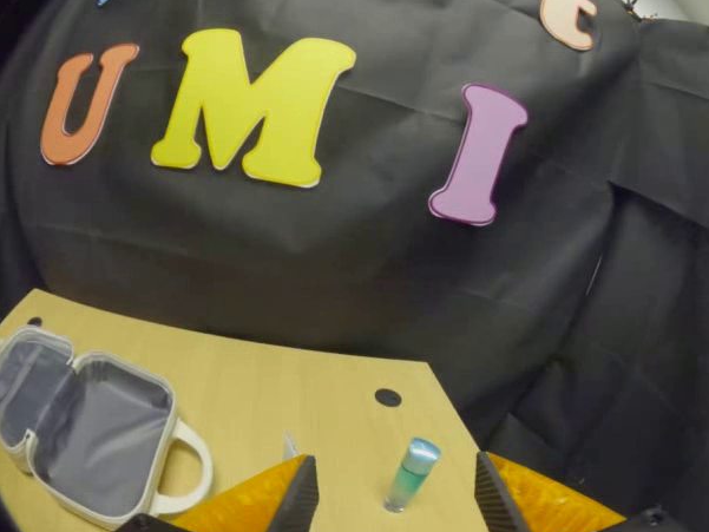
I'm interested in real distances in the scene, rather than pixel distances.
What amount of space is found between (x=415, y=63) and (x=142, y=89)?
1.718 feet

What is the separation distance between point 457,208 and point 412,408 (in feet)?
1.470

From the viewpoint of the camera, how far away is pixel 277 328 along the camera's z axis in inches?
29.59

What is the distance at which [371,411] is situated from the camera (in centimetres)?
62.8

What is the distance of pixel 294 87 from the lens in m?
0.579

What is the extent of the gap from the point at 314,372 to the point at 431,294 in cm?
30.6

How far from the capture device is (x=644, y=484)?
0.542 m

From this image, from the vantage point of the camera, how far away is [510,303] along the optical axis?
827 mm

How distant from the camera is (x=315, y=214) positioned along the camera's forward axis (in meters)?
0.656

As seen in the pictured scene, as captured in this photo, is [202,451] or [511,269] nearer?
[202,451]

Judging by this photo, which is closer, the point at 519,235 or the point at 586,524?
the point at 586,524

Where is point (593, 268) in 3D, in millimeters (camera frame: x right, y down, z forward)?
(631, -4, 838)

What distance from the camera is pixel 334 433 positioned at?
0.548 metres

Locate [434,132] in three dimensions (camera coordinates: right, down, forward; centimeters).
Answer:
(13.8, -27.7, 62.5)

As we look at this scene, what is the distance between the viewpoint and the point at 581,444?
772 millimetres

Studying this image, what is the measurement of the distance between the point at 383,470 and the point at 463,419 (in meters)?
0.569

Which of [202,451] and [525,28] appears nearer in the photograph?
[202,451]

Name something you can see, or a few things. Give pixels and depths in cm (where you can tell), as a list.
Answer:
- suitcase (78, 425)
- rounded cap (422, 453): 36.2 cm
